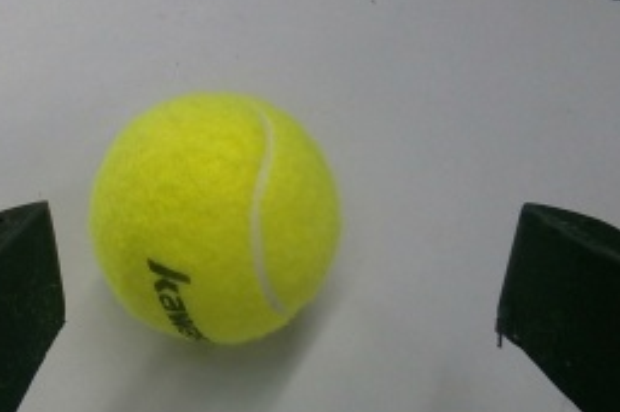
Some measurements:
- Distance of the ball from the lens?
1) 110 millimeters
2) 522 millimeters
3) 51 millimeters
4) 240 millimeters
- 1)
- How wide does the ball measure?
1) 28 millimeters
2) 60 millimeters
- 2)
